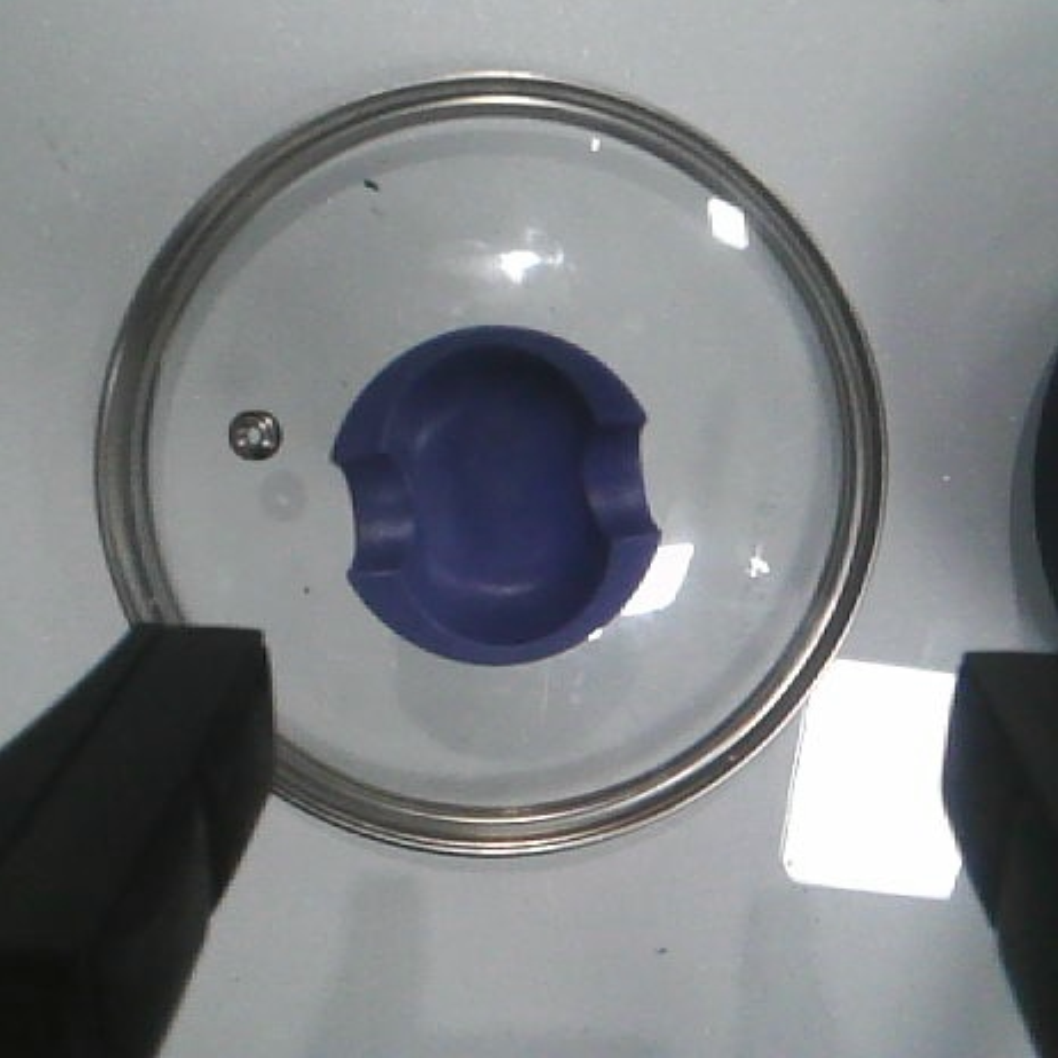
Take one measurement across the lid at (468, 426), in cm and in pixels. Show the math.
Physical size ≈ 17.4 cm
Opposite edges: (243, 163), (750, 755)
Apparent size = √((750 − 243)² + (755 − 163)²) = 779 px
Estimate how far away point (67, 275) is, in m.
0.246
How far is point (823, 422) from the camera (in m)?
0.264
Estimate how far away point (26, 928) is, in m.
0.069
